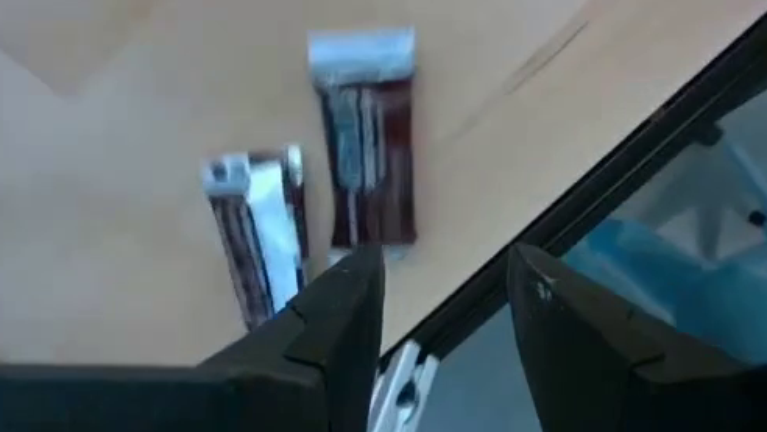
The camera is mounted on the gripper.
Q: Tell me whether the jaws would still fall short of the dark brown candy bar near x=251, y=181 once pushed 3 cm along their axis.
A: Yep
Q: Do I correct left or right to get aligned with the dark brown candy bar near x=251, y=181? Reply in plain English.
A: Aligning the TCP with the dark brown candy bar near x=251, y=181 requires a shift to the left.
